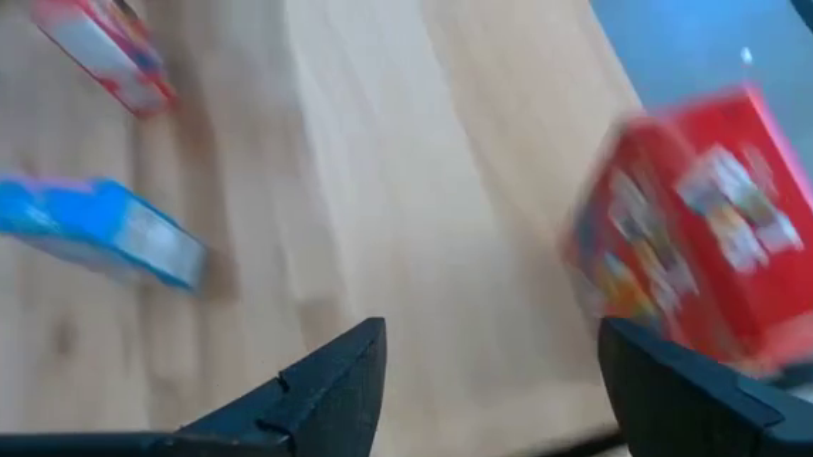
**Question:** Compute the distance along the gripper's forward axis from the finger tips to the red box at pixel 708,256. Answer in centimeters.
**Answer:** 1.5 centimeters

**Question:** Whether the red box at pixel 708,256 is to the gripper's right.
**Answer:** yes

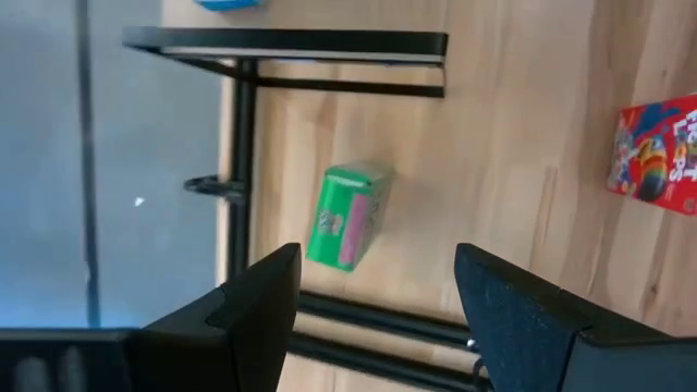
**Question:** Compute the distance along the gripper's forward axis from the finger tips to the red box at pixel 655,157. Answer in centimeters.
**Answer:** 14.8 centimeters

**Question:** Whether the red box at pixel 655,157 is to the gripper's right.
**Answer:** yes

